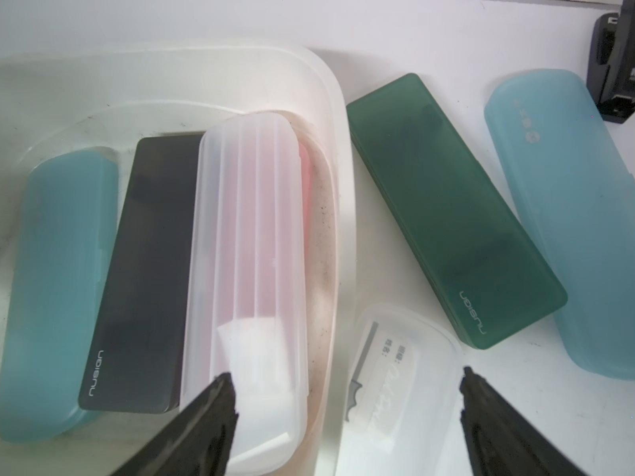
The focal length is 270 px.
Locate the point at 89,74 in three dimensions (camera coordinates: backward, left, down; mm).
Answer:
(-226, 177, -120)

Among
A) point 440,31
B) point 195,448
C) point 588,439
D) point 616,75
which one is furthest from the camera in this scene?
point 440,31

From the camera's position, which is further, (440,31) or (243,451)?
(440,31)

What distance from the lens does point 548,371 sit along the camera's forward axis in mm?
167

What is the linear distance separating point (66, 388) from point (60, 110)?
0.220m

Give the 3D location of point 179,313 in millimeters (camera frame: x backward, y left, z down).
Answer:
(-197, 95, 49)

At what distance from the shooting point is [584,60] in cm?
21.5

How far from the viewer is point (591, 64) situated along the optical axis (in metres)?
0.209

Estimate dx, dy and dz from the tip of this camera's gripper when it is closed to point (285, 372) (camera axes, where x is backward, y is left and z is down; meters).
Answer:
(-0.065, 0.027, 0.024)

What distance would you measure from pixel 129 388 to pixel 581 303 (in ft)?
1.003

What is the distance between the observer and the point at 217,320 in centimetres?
18.1

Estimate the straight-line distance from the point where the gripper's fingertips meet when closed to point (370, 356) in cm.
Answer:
10.3

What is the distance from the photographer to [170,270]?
207 mm

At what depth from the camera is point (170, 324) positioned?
19.6cm

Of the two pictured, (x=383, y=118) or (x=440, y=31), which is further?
(x=440, y=31)

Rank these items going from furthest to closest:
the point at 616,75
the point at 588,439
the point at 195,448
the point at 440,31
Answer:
the point at 440,31 → the point at 616,75 → the point at 588,439 → the point at 195,448

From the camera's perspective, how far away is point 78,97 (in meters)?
0.247

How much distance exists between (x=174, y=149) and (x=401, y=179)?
18.9 centimetres

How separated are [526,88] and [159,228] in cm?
31.0

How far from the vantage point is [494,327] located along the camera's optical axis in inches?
6.29

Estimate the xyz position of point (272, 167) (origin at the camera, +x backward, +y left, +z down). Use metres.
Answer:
(-0.198, 0.032, -0.048)

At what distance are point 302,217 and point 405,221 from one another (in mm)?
73

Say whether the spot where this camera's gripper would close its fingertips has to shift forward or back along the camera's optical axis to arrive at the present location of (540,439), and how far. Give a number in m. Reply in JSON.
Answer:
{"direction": "back", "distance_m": 0.039}

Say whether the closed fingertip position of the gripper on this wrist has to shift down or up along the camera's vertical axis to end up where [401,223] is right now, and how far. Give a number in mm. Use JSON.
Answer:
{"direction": "up", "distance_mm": 60}

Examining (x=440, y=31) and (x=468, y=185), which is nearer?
(x=468, y=185)

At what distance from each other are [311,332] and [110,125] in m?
0.264

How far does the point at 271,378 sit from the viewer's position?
0.527 feet
